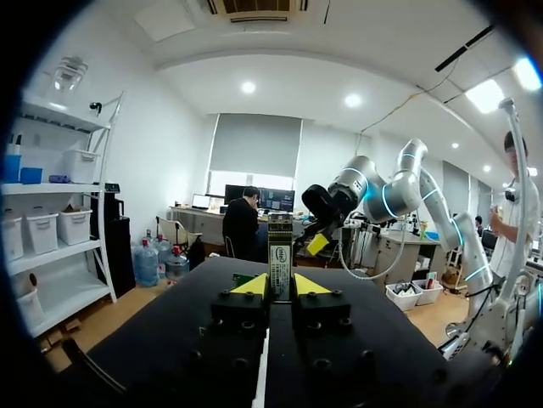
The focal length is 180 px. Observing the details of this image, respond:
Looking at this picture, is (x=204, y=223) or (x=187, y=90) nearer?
(x=187, y=90)

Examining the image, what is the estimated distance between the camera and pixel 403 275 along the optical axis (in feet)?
5.352

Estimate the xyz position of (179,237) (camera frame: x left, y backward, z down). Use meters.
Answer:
(1.216, -1.897, 0.359)

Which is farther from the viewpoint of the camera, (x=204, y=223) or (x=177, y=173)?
(x=204, y=223)

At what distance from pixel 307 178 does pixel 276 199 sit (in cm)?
66.8

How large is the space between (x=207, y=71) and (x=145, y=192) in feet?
5.771

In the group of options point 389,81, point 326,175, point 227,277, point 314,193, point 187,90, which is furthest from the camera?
point 326,175

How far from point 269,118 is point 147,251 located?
2905 mm

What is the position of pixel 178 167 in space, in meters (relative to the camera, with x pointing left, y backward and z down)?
(1.658, -2.532, -0.668)

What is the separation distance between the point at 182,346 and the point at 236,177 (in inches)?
122.91

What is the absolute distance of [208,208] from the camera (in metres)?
2.674

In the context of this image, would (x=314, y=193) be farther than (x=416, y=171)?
No

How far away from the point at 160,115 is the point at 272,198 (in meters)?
2.214

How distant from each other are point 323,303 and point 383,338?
1.299 ft

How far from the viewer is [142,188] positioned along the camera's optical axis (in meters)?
1.749

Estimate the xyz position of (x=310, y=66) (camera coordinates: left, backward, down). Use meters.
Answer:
(-0.340, -1.533, -1.593)

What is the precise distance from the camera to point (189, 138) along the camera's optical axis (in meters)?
2.678

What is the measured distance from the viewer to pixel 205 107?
2.714 m

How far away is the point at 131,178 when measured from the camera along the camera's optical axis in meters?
1.541

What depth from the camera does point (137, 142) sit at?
5.002 ft

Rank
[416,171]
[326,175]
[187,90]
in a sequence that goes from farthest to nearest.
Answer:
[326,175] → [187,90] → [416,171]

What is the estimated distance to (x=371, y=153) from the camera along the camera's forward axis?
9.743 ft

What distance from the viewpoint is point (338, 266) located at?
2.696 meters
